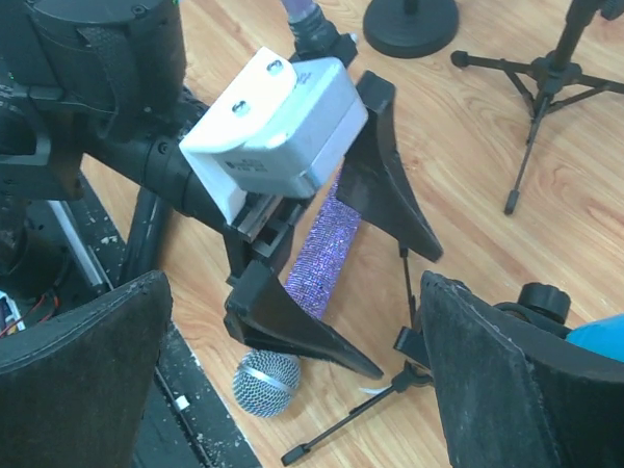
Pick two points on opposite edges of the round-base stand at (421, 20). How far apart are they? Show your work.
Physical span ~ 10.8 cm
Edges: (363, 20), (459, 20)
Span in pixels = 459 - 363 = 96 px
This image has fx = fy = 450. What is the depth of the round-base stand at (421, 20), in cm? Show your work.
Distance from the camera = focal length * physical span / span in pixels = 450 * 10.8 / 96 = 50.6 cm
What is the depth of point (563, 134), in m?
0.43
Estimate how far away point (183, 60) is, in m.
0.20
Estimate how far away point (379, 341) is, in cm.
37.8
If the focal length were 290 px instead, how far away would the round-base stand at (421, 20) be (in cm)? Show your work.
Distance from the camera = focal length * physical span / span in pixels = 290 * 10.8 / 96 = 32.6 cm
